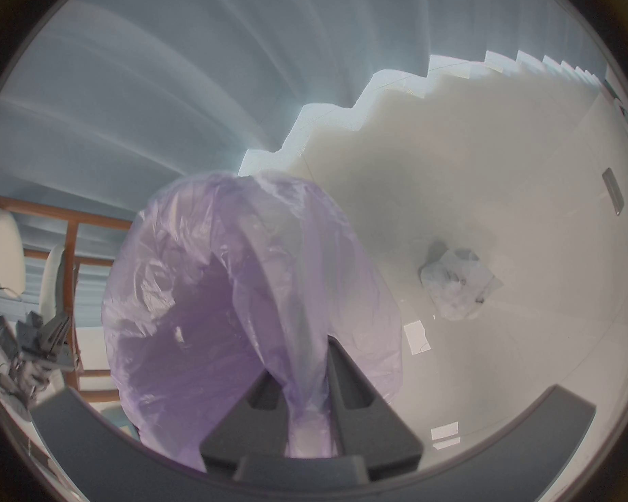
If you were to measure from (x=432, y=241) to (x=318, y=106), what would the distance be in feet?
1.386

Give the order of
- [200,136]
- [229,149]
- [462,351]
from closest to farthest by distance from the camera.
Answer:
[462,351], [200,136], [229,149]

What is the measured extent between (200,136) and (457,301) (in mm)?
564

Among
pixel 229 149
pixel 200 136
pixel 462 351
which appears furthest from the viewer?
pixel 229 149

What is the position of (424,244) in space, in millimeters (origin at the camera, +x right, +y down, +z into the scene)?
(179, -11, 256)

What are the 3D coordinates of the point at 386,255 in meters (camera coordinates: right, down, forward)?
(0.122, 0.007, 0.282)

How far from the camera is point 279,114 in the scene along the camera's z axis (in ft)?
1.052

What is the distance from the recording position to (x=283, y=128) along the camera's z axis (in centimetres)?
34.7

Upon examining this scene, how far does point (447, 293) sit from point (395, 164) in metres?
0.236

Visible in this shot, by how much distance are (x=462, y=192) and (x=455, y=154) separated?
75 mm

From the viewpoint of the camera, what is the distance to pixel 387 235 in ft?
0.932

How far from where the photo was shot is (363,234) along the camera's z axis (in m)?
0.304

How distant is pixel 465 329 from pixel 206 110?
2.110ft

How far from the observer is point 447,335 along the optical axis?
223mm

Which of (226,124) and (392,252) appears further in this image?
(226,124)

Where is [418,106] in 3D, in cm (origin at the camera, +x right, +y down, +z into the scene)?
(22.0, -30.3, 27.3)

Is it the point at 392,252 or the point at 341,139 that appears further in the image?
the point at 341,139

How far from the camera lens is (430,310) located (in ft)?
0.795

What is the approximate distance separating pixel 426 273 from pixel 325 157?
29.9 cm

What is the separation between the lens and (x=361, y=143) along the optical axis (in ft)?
1.054

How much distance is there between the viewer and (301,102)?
34.9 centimetres

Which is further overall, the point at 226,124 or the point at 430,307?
the point at 226,124

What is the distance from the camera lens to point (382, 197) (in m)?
0.293
